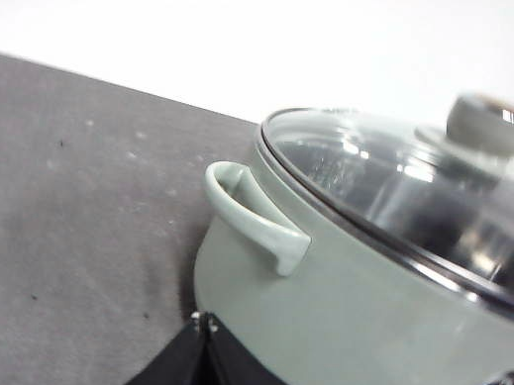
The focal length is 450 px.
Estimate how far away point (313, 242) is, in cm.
21.8
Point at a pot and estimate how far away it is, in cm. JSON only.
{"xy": [357, 252], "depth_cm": 20.5}
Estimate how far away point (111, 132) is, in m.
0.550
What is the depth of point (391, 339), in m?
0.205
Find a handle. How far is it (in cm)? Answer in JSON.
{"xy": [257, 218], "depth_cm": 22.0}
